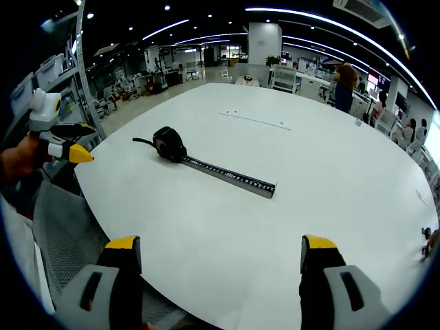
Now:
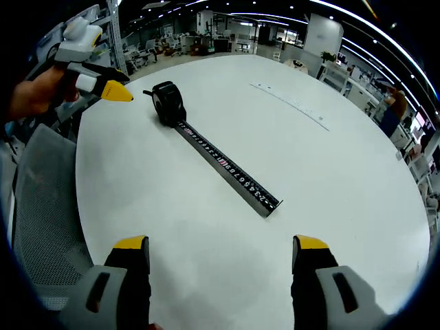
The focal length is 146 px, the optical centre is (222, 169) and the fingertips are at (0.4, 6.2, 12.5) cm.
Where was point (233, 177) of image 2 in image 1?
[240, 181]
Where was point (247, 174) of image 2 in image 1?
[248, 177]
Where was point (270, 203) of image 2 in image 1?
[271, 187]
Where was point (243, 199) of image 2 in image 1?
[251, 192]
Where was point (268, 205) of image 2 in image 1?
[269, 189]
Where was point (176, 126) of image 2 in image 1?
[181, 161]
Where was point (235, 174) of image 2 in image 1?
[241, 179]
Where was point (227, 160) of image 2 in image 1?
[231, 173]
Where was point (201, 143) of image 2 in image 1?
[207, 168]
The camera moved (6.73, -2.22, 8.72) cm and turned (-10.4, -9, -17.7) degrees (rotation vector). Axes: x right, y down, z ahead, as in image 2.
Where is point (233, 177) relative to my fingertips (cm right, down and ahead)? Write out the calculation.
In image 1: (240, 181)
Lens distortion: small
With the camera's turn undone = (240, 181) rotated by (10.4, 9, 17.7) degrees = (263, 163)
Parallax in x = 263 - 233 = 30 px
Pixels from centre = 263 - 222 = 41 px
Depth = (focal length · move right - pixels from centre · move ahead) / parallax = (146 · 6.73 - 41 · 8.72) / 30 = (982.58 - 357.52) / 30 = 625.06 / 30 = 20.8 cm
Right of the camera ≈ 1.5 cm
Down from the camera ≈ 1.0 cm
Offset = (right, down, depth) - fingertips = (1.5, 1.0, 20.8) - (0.4, 6.2, 12.5) = (1.1, -5.2, 8.3) cm
Between the fingers? no
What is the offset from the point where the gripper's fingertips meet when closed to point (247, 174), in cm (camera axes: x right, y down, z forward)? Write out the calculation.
In image 1: (248, 177)
Lens distortion: small
With the camera's turn undone = (248, 177) rotated by (10.4, 9, 17.7) degrees = (273, 162)
Parallax in x = 273 - 247 = 26 px
Pixels from centre = 273 - 222 = 51 px
Depth = (focal length · move right - pixels from centre · move ahead) / parallax = (146 · 6.73 - 51 · 8.72) / 26 = (982.58 - 444.72) / 26 = 537.86 / 26 = 20.7 cm
Right of the camera = (x - centre x) · depth / focal length = (247 - 222) · 20.7 / 146 = 3.5 cm
Down from the camera = (y - centre y) · depth / focal length = (174 - 169) · 20.7 / 146 = 0.7 cm
Offset = (right, down, depth) - fingertips = (3.5, 0.7, 20.7) - (0.4, 6.2, 12.5) = (3.1, -5.5, 8.2) cm
Between the fingers? no
